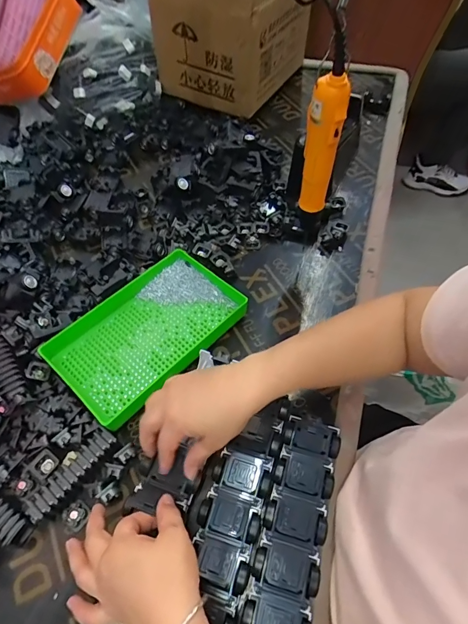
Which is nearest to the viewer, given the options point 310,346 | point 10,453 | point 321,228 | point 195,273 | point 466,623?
point 466,623

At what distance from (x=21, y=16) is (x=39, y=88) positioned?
124 mm

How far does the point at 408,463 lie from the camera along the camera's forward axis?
28.3cm

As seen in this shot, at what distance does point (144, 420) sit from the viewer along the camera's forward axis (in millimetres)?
374

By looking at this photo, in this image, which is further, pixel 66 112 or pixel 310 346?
pixel 66 112

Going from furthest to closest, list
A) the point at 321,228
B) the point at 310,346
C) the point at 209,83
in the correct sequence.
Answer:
the point at 209,83 > the point at 321,228 > the point at 310,346

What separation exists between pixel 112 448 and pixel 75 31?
82.5 centimetres

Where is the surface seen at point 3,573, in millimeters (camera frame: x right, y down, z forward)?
(-241, 274, 388)

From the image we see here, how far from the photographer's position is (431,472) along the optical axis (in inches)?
10.27

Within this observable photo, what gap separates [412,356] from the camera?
1.275 feet

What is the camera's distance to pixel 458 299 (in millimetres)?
314

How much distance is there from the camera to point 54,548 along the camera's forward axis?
0.40 metres

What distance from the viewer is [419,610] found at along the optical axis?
0.744 ft

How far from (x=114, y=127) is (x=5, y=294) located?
1.410 ft

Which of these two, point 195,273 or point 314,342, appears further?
point 195,273

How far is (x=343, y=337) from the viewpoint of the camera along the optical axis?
375 mm

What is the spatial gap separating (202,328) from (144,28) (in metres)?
0.66

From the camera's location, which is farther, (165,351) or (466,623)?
(165,351)

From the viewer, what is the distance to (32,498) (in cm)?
40.0

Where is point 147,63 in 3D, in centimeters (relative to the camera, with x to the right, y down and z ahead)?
(-18.0, -51.6, 79.8)

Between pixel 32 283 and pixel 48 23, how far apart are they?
539mm

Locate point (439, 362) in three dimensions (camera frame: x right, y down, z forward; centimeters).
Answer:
(18.9, 4.7, 34.1)

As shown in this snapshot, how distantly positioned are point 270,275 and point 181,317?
0.508 feet
